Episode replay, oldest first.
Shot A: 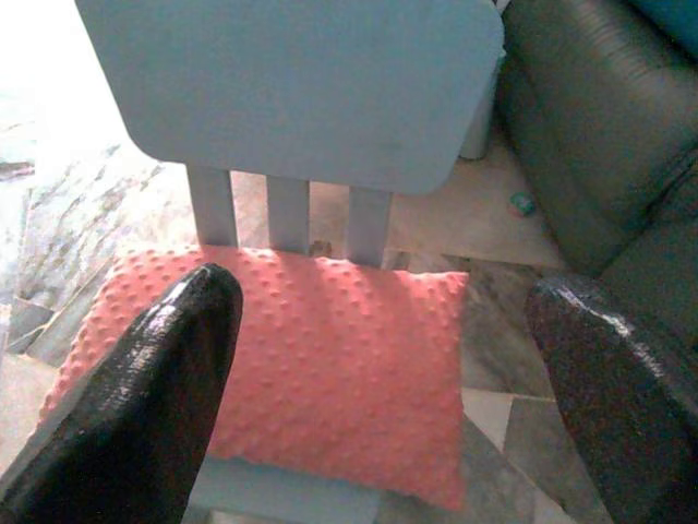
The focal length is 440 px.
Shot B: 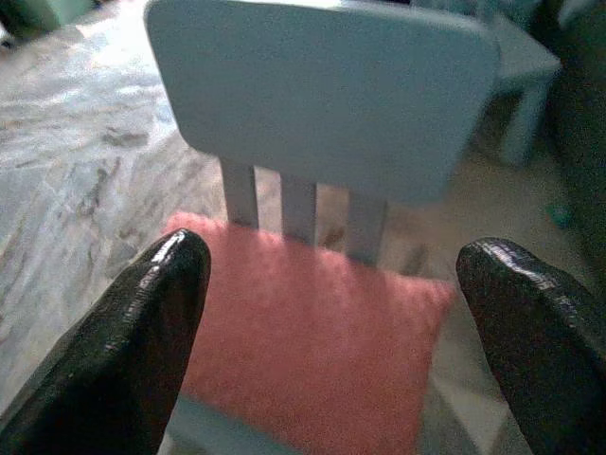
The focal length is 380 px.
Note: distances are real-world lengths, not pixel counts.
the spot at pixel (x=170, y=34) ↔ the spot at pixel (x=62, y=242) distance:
88 cm
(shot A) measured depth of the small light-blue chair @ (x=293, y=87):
41 cm
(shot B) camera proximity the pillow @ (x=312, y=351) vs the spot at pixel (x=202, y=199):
the pillow @ (x=312, y=351)
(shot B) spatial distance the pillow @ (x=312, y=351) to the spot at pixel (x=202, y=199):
79 cm
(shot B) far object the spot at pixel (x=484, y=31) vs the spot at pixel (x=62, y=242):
the spot at pixel (x=62, y=242)
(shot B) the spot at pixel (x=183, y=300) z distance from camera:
8 cm
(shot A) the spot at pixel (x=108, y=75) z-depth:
43 cm
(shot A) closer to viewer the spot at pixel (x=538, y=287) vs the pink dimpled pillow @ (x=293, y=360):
the spot at pixel (x=538, y=287)
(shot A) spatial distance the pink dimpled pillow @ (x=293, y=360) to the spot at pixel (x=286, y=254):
14 cm
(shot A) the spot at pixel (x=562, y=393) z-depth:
9 cm
